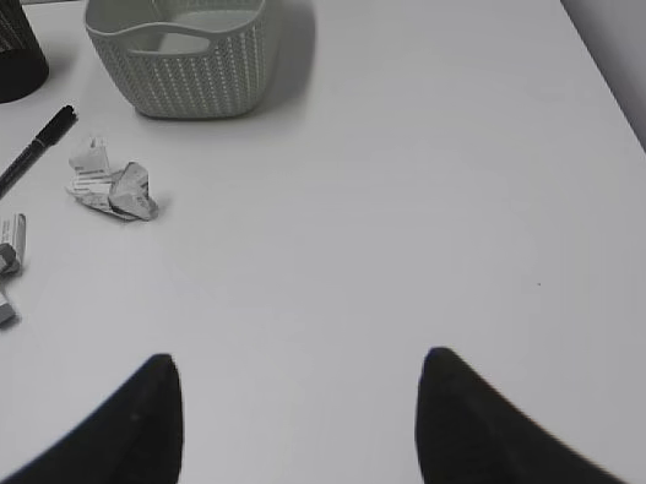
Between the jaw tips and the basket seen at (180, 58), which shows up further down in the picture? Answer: The jaw tips
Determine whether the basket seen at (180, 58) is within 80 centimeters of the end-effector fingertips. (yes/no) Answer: Yes
